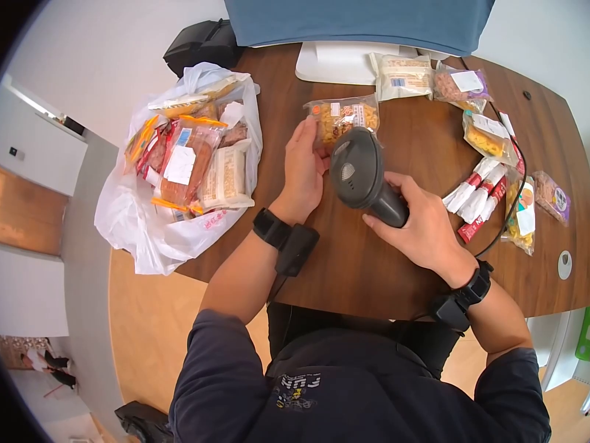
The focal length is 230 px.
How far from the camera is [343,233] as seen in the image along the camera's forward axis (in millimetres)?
335

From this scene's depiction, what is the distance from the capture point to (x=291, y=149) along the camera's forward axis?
30.2 cm

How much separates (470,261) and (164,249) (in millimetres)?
426

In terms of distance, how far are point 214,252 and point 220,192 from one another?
0.348ft

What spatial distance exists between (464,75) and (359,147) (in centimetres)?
28.6

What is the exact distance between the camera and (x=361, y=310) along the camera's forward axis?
1.001 ft

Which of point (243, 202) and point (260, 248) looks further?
point (243, 202)

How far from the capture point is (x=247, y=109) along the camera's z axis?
0.374 meters

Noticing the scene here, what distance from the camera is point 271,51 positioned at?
43.9 centimetres

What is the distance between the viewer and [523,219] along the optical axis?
0.715 feet

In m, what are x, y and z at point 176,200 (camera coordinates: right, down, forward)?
(-0.191, -0.033, 0.327)

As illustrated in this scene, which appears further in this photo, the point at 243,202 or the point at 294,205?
the point at 243,202

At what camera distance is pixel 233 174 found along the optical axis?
0.344 meters

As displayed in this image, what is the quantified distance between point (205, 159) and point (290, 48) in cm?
34.6

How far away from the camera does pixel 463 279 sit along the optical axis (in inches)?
8.35

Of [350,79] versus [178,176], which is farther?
[350,79]

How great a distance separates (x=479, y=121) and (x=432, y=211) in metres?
0.230

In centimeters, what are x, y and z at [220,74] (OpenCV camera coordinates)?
(-17.7, -32.4, 41.2)

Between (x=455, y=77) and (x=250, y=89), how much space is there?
1.246ft

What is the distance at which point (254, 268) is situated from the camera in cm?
29.8

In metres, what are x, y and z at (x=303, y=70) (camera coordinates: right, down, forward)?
(0.009, -0.309, 0.392)
